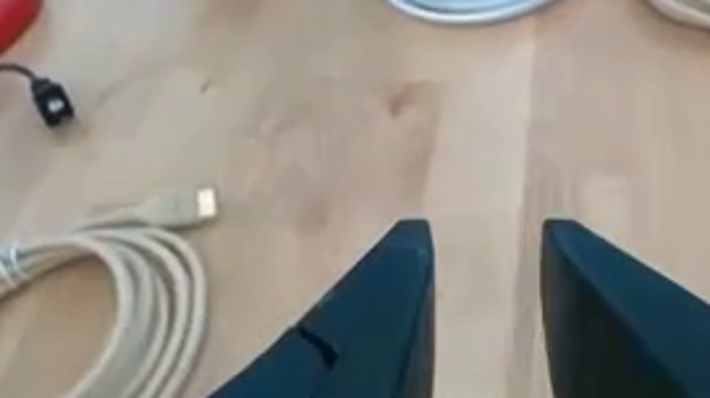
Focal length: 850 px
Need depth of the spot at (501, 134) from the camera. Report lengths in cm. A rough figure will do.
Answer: 42 cm.
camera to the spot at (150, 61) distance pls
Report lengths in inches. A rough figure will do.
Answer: 22 in.
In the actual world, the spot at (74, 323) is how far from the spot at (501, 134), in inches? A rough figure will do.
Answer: 9 in.
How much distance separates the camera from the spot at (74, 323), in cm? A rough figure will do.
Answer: 42 cm.
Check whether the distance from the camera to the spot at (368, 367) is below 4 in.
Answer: Yes.
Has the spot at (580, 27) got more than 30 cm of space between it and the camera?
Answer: Yes.
